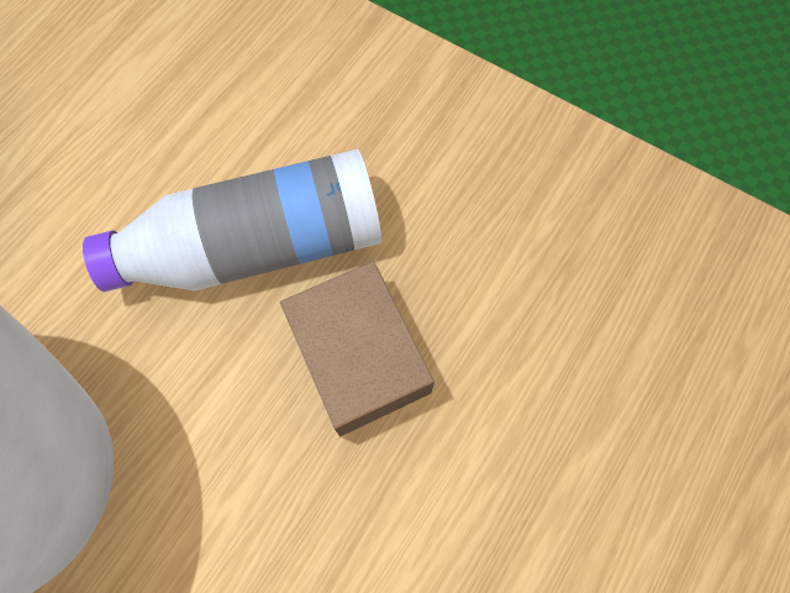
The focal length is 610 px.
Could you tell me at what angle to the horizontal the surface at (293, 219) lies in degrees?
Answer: 32
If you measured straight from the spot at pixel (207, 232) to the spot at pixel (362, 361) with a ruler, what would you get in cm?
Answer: 9.8
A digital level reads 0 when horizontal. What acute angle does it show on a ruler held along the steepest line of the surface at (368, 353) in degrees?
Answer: 0
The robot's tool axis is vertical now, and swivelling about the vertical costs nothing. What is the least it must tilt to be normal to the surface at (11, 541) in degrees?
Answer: 83
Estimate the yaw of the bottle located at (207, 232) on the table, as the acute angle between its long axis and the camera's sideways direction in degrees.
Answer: 16
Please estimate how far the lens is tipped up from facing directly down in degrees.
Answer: 20
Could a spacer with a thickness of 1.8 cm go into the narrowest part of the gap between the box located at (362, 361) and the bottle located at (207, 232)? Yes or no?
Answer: no
